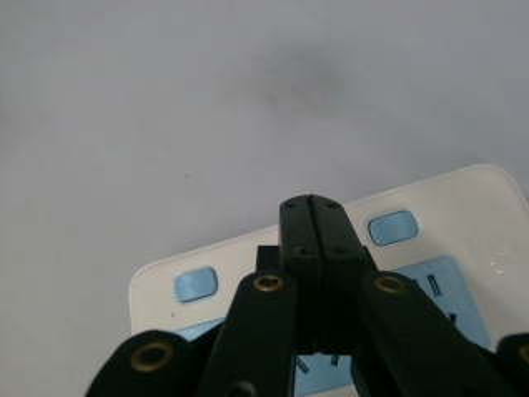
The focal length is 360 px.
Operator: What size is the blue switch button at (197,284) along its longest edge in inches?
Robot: 0.7 inches
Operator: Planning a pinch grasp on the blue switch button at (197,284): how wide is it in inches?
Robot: 0.5 inches
